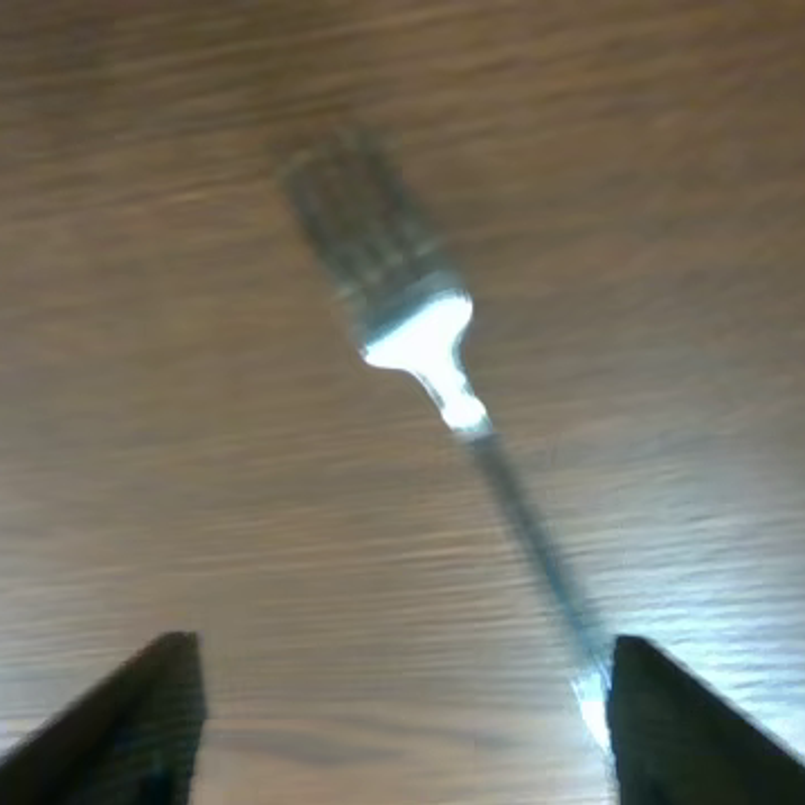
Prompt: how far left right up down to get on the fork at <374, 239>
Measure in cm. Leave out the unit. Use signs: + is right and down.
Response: [-0.6, -3.3]

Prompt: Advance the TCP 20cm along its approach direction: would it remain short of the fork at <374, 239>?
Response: No

